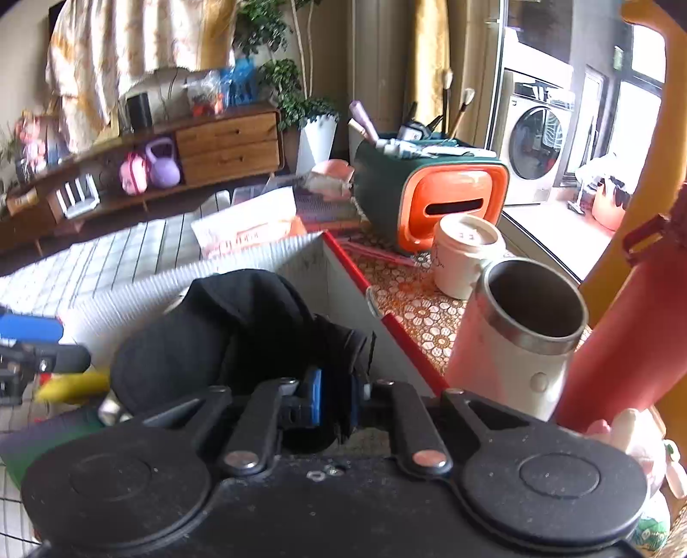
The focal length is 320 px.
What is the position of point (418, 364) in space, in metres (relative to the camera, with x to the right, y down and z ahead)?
(0.047, 0.043, 0.181)

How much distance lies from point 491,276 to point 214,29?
5.606ft

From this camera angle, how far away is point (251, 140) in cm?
135.4

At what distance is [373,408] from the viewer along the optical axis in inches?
3.92

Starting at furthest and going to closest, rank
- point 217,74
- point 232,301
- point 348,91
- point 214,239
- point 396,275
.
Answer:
1. point 348,91
2. point 217,74
3. point 396,275
4. point 214,239
5. point 232,301

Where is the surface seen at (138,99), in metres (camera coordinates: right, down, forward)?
(-1.030, -0.997, 1.195)

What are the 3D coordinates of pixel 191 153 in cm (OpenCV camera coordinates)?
(-68.8, -65.0, 129.3)

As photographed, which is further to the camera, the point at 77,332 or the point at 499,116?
the point at 499,116

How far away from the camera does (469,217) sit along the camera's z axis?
0.350 meters

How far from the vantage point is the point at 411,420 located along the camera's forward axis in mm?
75

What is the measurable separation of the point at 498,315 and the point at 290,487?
15.9 centimetres

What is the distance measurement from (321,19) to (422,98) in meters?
0.677

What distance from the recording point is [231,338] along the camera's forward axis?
18.0cm

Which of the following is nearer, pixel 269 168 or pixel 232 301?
pixel 232 301

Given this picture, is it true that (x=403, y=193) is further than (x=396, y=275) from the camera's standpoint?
No

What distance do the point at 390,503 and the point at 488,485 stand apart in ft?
0.064

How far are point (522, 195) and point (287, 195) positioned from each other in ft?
5.703

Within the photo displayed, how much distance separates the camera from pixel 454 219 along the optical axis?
34.4cm

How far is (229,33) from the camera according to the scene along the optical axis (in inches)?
42.64

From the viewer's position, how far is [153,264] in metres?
0.413

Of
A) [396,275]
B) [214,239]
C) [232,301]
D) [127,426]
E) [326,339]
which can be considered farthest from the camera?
[396,275]

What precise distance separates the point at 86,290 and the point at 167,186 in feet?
3.981

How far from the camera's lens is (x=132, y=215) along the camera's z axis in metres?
1.469
